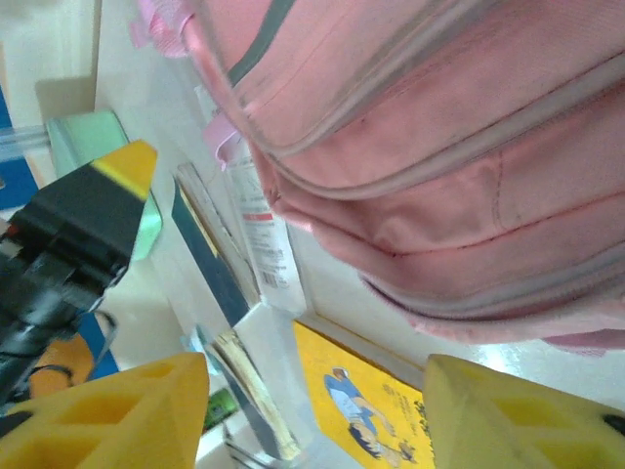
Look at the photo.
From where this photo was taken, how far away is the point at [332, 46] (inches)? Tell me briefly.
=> The distance between the lens and the point at [332, 46] is 5.4 inches.
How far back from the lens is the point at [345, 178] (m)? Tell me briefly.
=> The distance between the lens and the point at [345, 178] is 0.174 meters.
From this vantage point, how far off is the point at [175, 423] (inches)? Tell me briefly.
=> In camera coordinates, the point at [175, 423] has a depth of 2.9 inches.
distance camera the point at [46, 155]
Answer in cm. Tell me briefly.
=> The point at [46, 155] sits 78.7 centimeters from the camera.
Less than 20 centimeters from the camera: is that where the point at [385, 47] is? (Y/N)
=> Y
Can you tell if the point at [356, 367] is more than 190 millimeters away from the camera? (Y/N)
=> Y
